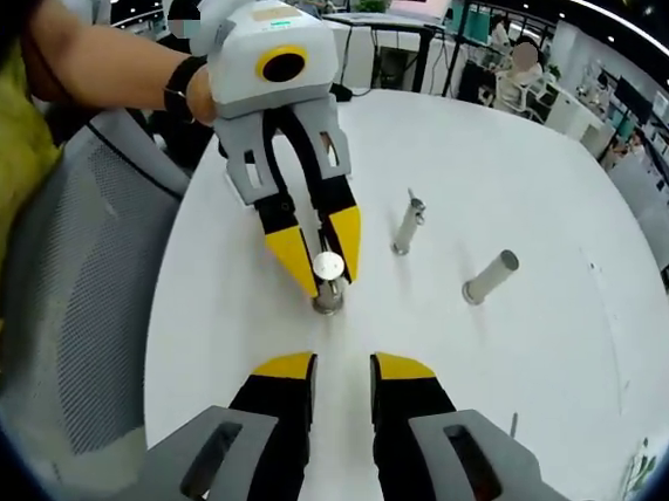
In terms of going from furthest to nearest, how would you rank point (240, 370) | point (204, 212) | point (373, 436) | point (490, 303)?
point (204, 212)
point (490, 303)
point (240, 370)
point (373, 436)

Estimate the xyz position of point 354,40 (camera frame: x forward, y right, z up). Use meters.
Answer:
(1.251, 0.136, 1.444)

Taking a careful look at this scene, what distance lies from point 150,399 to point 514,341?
0.336m

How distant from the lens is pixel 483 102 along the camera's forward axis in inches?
64.60

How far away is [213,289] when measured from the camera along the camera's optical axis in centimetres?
20.4

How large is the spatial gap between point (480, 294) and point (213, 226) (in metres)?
0.271

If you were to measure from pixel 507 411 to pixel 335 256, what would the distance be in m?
0.206

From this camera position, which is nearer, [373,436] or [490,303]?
[373,436]

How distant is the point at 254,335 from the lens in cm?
18.5

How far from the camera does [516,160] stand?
1.137ft

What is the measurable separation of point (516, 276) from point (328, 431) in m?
0.239

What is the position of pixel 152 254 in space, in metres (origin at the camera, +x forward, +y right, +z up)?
(0.230, -0.208, -0.006)

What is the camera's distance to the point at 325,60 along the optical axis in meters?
0.107

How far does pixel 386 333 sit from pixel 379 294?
0.034m

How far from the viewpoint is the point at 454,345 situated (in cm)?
18.2

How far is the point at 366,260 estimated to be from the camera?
0.742ft

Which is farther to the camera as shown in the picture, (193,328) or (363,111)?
(363,111)

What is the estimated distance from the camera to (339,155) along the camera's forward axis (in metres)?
0.151

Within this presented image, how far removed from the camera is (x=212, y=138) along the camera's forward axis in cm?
34.0

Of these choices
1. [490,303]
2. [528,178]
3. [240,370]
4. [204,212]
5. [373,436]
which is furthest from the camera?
[528,178]

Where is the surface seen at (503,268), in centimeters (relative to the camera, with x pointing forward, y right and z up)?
(15.7, 12.7, -1.4)

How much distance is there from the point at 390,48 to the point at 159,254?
214.2 cm
